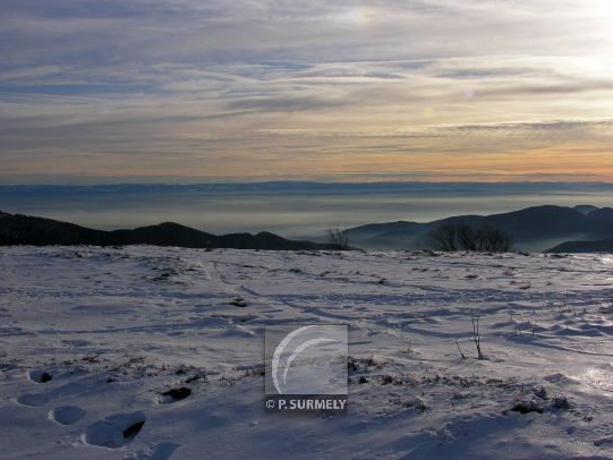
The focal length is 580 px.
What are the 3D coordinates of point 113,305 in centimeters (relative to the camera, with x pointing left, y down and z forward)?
(456, 179, 1372)

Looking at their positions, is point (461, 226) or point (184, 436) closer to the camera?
point (184, 436)

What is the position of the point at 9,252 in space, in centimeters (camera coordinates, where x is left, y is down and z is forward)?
(1247, 93, 2432)

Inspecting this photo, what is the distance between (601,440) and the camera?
5.20m

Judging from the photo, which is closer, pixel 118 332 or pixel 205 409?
pixel 205 409

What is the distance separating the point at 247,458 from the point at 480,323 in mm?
7655

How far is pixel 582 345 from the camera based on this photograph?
9.36 m

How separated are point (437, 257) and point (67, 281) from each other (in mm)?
15217

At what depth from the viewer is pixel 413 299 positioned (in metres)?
15.0

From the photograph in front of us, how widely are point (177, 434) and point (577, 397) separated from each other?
4279 mm

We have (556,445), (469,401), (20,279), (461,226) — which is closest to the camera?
(556,445)

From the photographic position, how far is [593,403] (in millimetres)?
6092

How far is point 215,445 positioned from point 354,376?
7.65 ft

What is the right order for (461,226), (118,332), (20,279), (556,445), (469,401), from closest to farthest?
(556,445), (469,401), (118,332), (20,279), (461,226)

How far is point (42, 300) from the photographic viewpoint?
1434 centimetres

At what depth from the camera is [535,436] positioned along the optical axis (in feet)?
17.4

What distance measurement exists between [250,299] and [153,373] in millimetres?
7282

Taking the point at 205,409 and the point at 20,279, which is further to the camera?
the point at 20,279

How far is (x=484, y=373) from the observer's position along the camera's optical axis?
7.51 metres

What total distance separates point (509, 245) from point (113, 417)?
167ft

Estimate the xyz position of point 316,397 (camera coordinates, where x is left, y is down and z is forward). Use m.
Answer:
(-0.11, 1.87, 6.49)

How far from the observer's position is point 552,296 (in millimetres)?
14962

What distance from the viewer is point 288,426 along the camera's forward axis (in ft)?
19.1
